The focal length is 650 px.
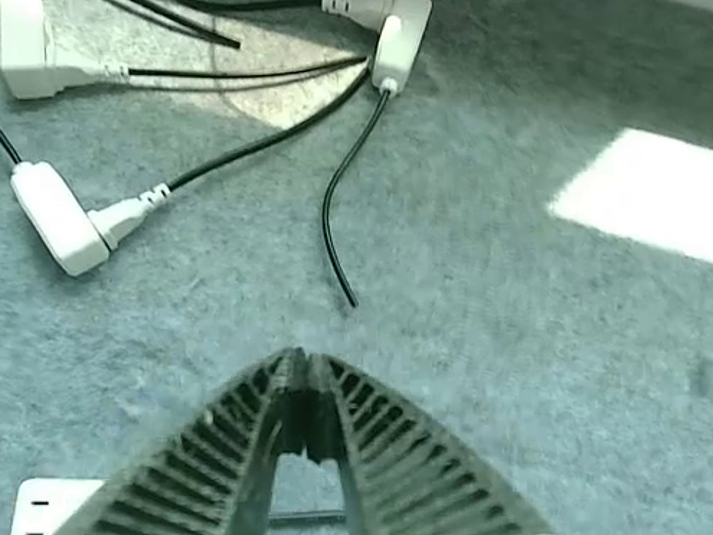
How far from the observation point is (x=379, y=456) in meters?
0.098

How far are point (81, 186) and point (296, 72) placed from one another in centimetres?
12.5

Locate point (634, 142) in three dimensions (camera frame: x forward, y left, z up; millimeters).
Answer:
(364, -156, 71)

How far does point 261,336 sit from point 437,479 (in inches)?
8.80

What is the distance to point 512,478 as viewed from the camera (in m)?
0.304

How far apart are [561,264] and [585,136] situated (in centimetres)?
7.9

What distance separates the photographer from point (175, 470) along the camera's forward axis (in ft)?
0.307

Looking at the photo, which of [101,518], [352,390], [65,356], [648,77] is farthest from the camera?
[648,77]

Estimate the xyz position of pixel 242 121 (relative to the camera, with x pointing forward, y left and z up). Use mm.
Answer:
(341, 60, 77)

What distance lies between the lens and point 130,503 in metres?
0.087

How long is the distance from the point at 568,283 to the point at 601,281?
0.059ft

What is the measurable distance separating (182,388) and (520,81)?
24.6 centimetres

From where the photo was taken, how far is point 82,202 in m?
0.318

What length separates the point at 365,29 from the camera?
0.366 m

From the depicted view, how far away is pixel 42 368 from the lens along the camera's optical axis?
0.295 m

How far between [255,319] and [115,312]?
6.4 cm

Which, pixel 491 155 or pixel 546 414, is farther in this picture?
pixel 491 155

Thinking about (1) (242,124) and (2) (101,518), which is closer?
(2) (101,518)

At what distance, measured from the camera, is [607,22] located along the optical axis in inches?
15.23

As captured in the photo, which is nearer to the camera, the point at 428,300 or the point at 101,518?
the point at 101,518

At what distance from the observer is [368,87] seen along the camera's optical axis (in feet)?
1.167

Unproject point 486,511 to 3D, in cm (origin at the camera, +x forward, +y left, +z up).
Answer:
(8.7, -1.7, -3.2)

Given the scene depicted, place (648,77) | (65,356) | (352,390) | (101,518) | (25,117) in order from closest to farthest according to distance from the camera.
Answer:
1. (101,518)
2. (352,390)
3. (65,356)
4. (25,117)
5. (648,77)
